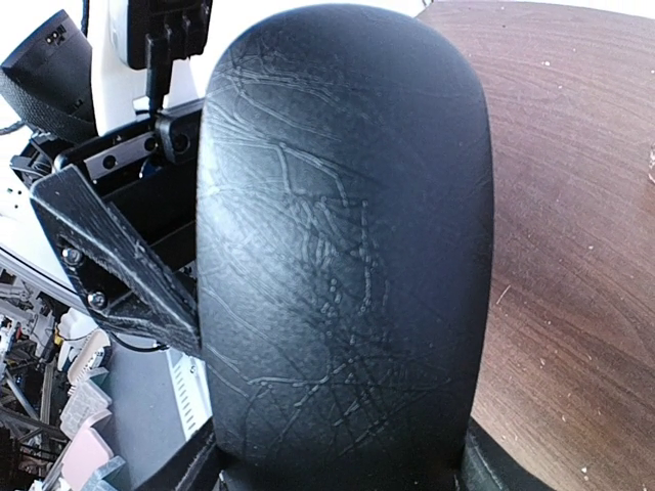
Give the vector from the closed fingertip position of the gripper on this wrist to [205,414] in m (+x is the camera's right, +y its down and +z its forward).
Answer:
(-0.155, 0.152, 0.272)

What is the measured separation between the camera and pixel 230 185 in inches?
2.39

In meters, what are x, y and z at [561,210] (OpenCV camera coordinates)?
(0.197, -0.029, 0.254)

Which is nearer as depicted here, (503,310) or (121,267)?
(121,267)

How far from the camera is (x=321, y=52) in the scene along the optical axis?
0.060 metres

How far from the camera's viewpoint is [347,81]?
60 millimetres

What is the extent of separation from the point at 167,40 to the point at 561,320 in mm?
287

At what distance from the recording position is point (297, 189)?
0.198 ft

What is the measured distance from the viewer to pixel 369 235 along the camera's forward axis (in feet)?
0.199

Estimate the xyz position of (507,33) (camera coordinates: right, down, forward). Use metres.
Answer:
(0.264, -0.318, 0.413)

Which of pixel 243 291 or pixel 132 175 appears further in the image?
pixel 132 175

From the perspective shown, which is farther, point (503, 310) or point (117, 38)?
point (503, 310)

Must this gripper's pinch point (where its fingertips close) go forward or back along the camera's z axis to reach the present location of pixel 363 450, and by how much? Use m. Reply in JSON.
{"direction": "back", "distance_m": 0.029}

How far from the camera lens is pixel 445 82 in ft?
0.202

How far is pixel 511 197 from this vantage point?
29.0cm

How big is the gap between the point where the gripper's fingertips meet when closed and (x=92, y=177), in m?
0.129

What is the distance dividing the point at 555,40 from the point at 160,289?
0.527 metres

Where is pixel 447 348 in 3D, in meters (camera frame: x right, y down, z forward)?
(0.023, 0.021, 0.064)

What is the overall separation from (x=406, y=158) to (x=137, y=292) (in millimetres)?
74

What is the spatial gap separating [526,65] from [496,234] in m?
0.256

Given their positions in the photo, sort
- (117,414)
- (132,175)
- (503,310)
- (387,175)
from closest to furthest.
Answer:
(387,175)
(132,175)
(503,310)
(117,414)

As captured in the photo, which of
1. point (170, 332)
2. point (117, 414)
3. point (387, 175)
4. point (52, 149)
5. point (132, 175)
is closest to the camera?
point (387, 175)

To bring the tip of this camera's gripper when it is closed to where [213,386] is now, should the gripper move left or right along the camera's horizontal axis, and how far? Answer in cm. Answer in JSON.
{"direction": "left", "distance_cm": 2.6}

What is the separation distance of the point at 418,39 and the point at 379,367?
66 mm

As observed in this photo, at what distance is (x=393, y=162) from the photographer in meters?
0.060

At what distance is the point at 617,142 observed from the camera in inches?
9.53

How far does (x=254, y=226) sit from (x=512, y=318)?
0.795ft
